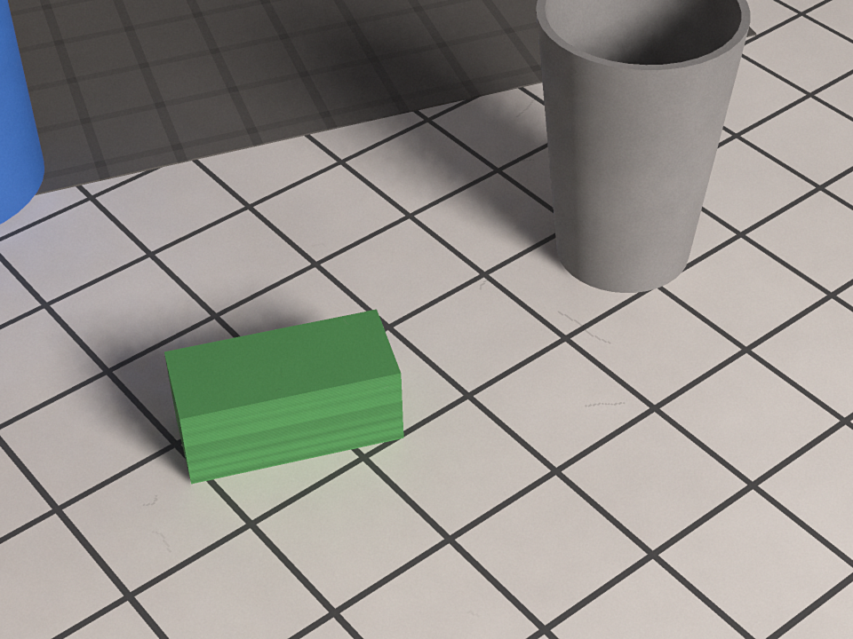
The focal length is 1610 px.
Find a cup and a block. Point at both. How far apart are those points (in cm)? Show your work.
Cup: at (634, 129), depth ≈ 53.5 cm
Block: at (285, 395), depth ≈ 51.6 cm
Difference across the image ≈ 14.4 cm
Depth difference = 53.5 - 51.6 = 1.9 cm
Total distance = sqrt(difference across the image^2 + depth difference^2) = sqrt(14.4^2 + 1.9^2) = 14.5 cm
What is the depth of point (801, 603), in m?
0.490
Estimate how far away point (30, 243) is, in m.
0.623
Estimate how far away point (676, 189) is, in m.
0.559
